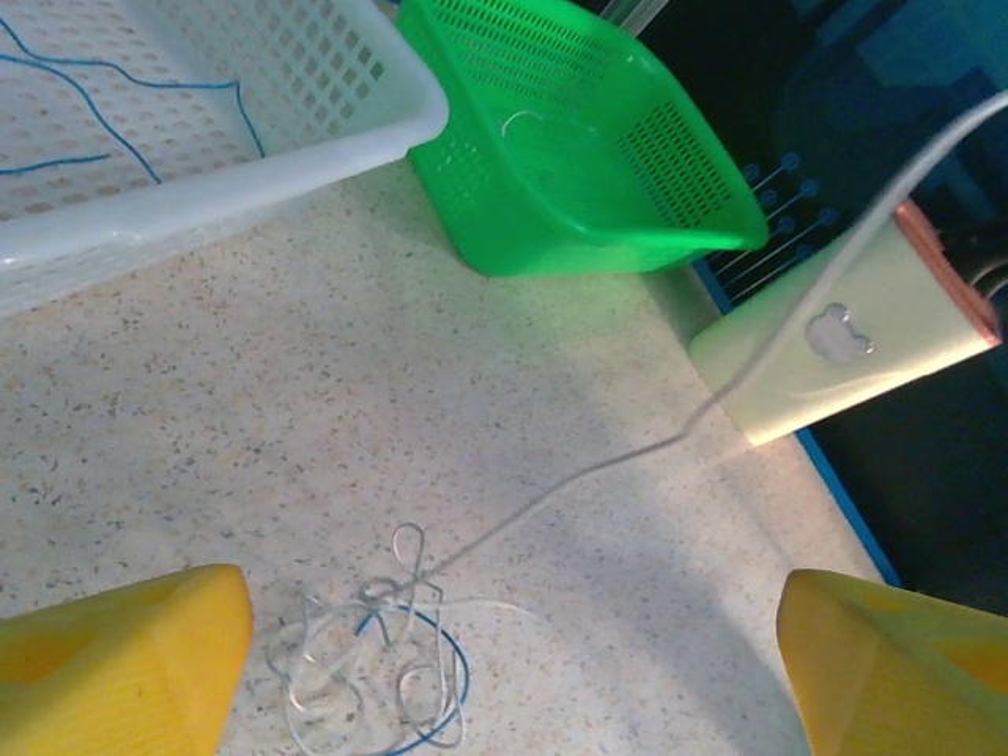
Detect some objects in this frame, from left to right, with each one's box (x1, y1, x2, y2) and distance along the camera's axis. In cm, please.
white plastic basket: [0, 0, 447, 315], 33.5 cm
tangled white string: [268, 90, 1008, 756], 26.3 cm
green plastic basket: [398, 0, 769, 276], 61.8 cm

